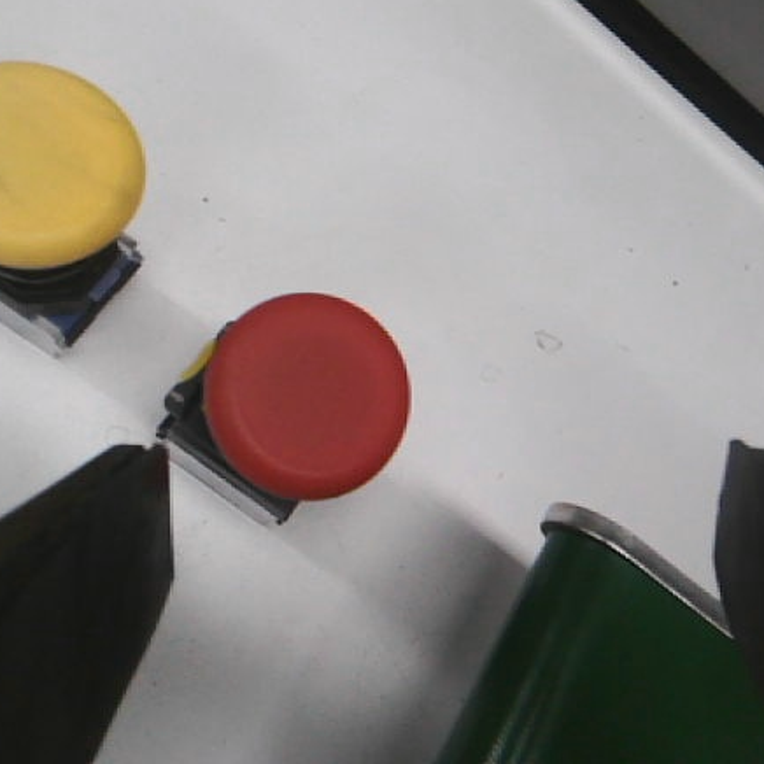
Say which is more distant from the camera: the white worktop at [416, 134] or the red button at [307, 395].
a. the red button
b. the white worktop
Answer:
b
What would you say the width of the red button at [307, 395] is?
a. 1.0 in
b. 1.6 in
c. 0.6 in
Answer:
b
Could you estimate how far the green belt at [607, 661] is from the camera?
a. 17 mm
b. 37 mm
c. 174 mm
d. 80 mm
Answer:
c
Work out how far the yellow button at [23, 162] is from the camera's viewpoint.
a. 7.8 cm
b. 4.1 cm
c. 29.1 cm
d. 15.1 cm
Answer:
d
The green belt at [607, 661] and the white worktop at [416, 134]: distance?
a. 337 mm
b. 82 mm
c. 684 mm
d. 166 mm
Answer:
d
